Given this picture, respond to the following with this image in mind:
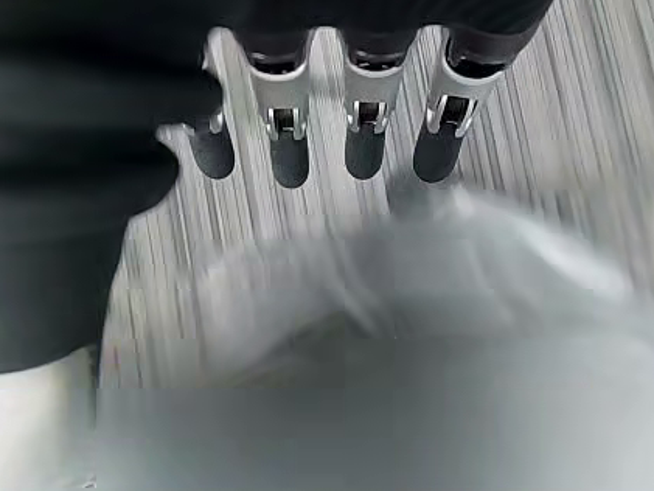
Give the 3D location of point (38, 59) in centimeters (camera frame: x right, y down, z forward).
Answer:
(-3.0, -1.9, 4.9)

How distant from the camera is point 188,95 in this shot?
6.6 centimetres

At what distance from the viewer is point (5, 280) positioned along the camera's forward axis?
2.21 inches

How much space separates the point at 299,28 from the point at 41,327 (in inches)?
2.69

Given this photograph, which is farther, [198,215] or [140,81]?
[198,215]

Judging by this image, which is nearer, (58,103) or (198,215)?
(58,103)

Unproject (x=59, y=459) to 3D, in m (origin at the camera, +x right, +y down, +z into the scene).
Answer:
(-0.044, 0.035, 0.074)

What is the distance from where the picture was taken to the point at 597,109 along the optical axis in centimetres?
63.7

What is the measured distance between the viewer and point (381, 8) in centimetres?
8.5

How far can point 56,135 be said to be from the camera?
5.2 cm

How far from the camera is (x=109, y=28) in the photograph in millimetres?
53

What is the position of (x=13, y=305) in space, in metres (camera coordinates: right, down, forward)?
(-0.039, 0.007, 0.057)

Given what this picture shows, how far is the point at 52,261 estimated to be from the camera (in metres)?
0.06

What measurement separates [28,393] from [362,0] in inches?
3.07

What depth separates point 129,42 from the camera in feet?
0.18

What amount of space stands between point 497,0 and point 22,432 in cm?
9.9

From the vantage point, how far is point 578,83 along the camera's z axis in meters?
0.65

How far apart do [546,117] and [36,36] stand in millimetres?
668

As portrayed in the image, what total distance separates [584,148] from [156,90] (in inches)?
25.97

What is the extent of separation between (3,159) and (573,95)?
2.277 feet
